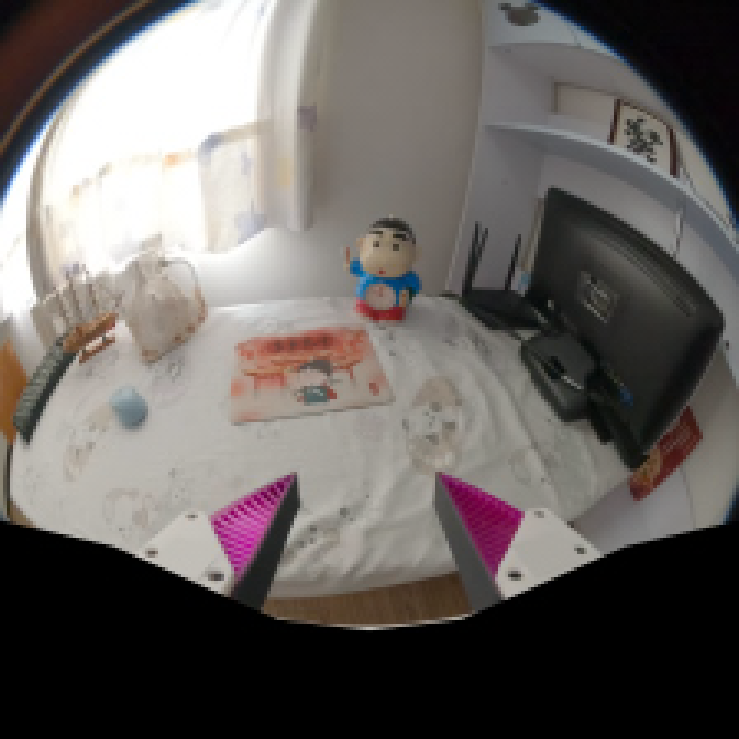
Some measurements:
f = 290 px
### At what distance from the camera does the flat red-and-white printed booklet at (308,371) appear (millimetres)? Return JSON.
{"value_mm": 493}

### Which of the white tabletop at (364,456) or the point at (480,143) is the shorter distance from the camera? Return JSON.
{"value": "white tabletop at (364,456)"}

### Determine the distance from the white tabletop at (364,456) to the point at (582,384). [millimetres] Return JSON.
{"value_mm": 416}

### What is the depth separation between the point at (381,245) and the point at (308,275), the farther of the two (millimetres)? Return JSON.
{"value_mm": 340}

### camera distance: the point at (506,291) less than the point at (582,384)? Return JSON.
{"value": false}

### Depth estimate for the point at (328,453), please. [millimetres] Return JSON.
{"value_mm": 385}

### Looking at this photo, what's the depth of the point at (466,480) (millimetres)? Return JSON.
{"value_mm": 372}

